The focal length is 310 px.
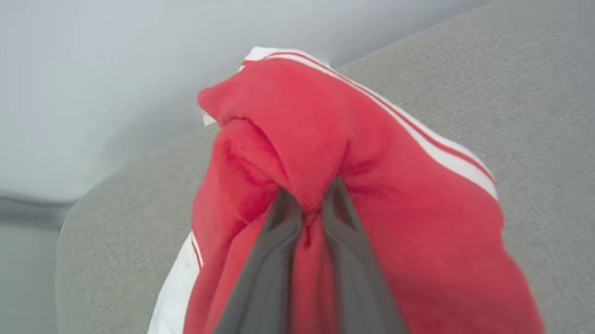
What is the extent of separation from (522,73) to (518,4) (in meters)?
0.11

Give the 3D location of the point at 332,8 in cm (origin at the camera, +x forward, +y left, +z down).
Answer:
(44.5, -5.2, -23.5)

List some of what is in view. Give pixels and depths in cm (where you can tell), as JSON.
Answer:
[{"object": "red soft-fabric garment", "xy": [426, 227]}, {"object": "pale plain wall", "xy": [48, 39], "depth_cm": 38.6}]

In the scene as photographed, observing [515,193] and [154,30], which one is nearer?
[515,193]

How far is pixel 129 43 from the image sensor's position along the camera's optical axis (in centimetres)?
42.0

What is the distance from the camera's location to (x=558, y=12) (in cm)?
33.2

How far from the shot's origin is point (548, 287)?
230mm

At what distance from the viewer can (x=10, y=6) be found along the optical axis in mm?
339

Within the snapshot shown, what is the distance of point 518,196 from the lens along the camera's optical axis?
25.8 centimetres

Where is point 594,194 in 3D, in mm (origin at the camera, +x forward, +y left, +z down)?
(246, -265, 25)

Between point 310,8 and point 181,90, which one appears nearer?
point 310,8

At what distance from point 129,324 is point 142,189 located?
13.5 cm

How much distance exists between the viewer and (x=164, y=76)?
0.48 m

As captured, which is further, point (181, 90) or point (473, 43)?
point (181, 90)

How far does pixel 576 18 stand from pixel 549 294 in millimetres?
325

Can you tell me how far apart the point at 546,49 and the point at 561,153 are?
0.13m

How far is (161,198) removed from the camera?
0.34m

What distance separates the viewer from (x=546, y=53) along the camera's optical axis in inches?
12.22
